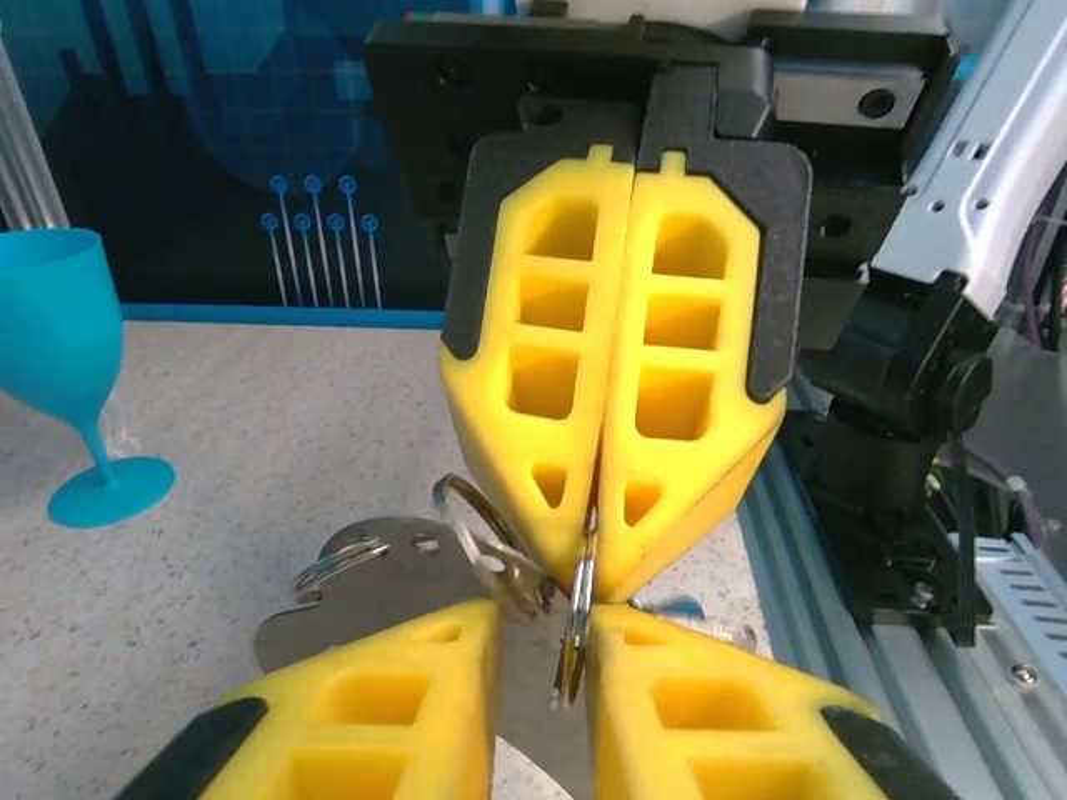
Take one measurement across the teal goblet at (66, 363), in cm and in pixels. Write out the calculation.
Actual span ≈ 18.2 cm
Endpoints: (24, 231), (116, 520)
Span in pixels = √((116 - 24)² + (520 - 231)²) = 303 px
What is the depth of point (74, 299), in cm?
34.0
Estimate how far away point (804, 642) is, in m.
0.33
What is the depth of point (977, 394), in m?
0.33
